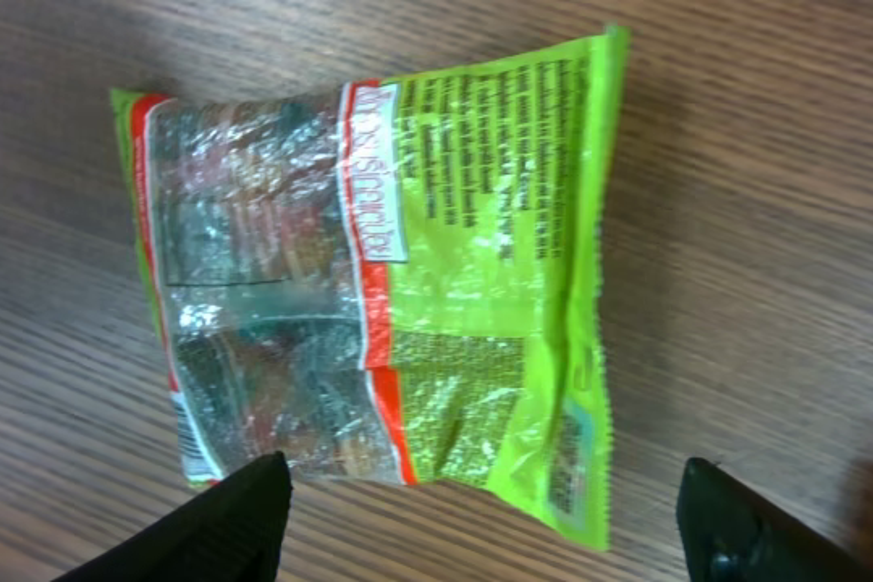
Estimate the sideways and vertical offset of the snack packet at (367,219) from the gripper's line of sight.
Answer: Left by 3.1 centimeters; up by 3.1 centimeters
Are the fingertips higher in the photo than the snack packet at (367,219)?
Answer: No
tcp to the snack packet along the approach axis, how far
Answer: Approximately 6.1 centimeters
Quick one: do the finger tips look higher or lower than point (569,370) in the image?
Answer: Lower
